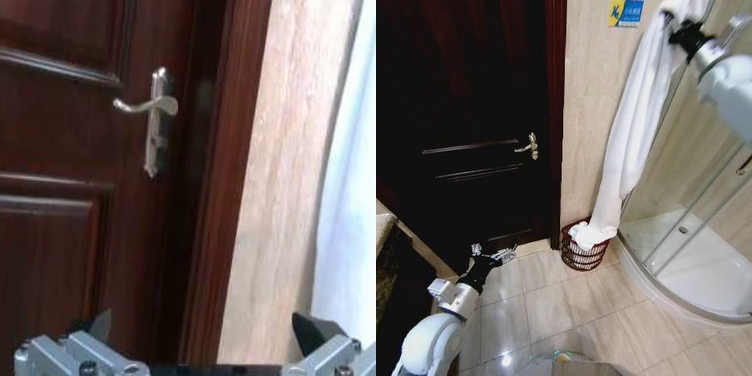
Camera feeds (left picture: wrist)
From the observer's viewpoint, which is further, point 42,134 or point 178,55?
point 178,55

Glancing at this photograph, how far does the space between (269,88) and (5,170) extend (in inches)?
18.06

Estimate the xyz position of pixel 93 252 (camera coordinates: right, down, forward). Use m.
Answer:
(-0.171, 0.086, 0.681)

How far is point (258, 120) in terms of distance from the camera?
69.3 centimetres

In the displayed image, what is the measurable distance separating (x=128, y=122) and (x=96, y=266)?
0.666ft

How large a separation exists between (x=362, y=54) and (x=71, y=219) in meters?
0.64

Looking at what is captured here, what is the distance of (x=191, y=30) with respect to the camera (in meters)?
0.70

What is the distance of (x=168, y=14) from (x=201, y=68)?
91 mm

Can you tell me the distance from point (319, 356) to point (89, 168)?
1.812 ft

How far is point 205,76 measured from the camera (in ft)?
2.20

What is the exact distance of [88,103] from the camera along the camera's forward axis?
63.0 cm

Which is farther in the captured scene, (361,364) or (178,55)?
(178,55)

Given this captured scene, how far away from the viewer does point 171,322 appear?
0.71 m

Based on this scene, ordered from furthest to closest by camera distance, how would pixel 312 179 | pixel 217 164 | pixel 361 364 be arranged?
pixel 312 179
pixel 217 164
pixel 361 364

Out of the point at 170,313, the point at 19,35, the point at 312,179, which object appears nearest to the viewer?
the point at 19,35

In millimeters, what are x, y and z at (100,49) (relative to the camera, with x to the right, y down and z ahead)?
(-145, -170, 626)

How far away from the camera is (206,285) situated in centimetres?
67.0

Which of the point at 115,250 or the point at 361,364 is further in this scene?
the point at 115,250

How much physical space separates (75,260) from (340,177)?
560 millimetres

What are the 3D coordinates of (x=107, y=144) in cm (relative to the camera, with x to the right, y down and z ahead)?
(-14.0, -5.6, 65.9)

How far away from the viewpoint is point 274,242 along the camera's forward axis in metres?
0.76

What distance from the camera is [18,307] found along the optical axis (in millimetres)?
630

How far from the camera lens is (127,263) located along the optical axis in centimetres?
71.8
